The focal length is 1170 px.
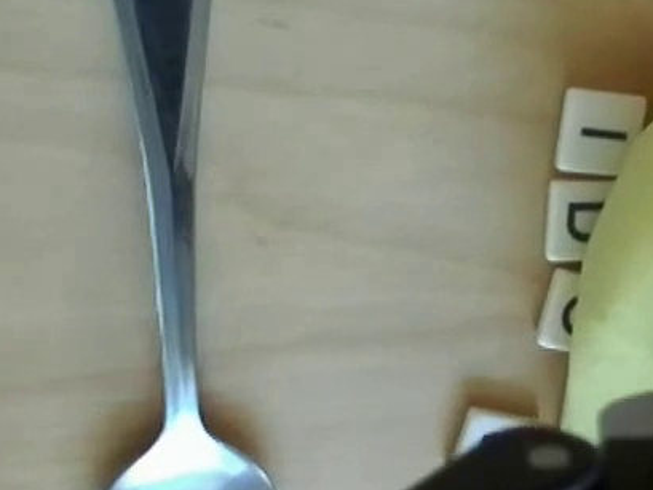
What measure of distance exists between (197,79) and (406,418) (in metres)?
0.091

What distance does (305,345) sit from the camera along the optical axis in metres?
0.266

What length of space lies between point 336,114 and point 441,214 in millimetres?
33

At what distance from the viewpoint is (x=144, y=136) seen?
0.247 m

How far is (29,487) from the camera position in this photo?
267 millimetres

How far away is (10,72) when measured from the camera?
24.2 cm

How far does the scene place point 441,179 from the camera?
25.9cm

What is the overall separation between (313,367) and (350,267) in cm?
2.5

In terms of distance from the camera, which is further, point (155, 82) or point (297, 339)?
point (297, 339)

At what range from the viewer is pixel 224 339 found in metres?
0.264

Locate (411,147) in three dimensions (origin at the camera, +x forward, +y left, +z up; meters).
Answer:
(0.256, -0.019, 0.021)

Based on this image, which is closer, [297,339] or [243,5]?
[243,5]

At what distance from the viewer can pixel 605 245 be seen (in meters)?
0.250

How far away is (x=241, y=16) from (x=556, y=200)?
80 millimetres

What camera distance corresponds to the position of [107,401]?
0.264 metres

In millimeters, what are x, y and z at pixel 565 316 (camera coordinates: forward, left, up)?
(269, -56, -17)

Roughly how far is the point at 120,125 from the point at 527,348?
10.4cm

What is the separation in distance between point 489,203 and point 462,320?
28mm

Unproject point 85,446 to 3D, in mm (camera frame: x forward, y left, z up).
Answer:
(266, 50, -43)

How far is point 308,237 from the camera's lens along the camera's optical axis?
25.9cm
